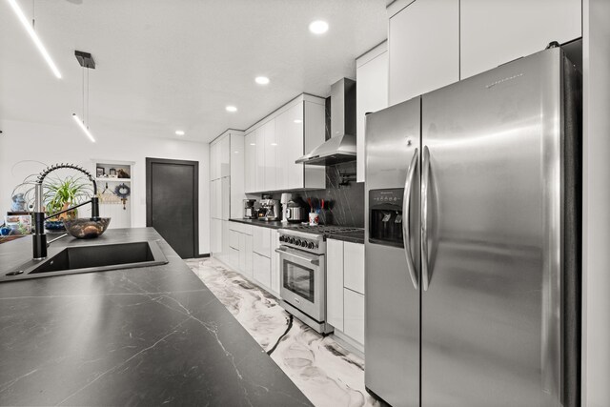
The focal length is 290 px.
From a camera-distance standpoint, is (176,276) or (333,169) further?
(333,169)

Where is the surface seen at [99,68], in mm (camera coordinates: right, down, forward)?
(-1926, -1269, 2721)

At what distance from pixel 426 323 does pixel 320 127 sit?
266 cm

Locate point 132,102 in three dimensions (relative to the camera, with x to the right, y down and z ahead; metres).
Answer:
(-2.18, -1.28, 3.67)

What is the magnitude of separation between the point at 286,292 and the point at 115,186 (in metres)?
4.29

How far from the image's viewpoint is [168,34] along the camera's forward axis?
2.21 metres

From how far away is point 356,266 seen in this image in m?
2.14

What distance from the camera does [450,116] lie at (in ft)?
4.09

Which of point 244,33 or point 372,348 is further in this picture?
point 244,33

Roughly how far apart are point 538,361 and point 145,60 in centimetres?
328

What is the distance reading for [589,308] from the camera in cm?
95

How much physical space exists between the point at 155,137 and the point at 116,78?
2748 mm

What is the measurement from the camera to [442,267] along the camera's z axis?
1257 millimetres

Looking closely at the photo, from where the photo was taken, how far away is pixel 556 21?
1.09 metres

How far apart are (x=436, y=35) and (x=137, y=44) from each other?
2.22m

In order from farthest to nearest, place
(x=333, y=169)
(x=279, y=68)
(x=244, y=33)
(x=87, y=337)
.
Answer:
(x=333, y=169), (x=279, y=68), (x=244, y=33), (x=87, y=337)

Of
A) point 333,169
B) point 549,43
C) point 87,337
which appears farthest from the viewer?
point 333,169

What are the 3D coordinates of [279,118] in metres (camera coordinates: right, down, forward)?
(-0.34, -1.13, 3.87)

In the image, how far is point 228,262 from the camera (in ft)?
16.5

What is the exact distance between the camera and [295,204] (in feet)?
12.5

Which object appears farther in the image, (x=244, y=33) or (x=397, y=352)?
(x=244, y=33)

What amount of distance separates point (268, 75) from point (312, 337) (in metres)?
2.51

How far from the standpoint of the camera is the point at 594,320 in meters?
0.97
